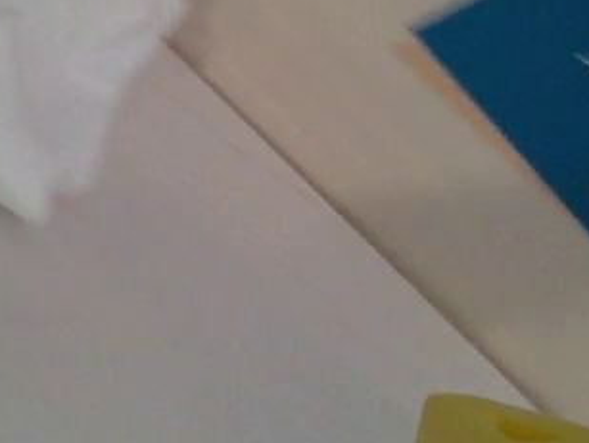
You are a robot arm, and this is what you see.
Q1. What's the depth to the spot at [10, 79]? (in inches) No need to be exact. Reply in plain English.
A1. From the viewpoint of this photo, the spot at [10, 79] is 12in away.

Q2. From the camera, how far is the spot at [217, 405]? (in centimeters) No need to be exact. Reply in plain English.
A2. The depth of the spot at [217, 405] is 40cm.

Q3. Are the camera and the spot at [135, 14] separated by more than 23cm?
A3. yep

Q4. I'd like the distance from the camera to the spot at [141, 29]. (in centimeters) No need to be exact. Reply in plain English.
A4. The spot at [141, 29] sits 35cm from the camera.

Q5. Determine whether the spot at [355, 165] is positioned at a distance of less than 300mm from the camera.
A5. nope

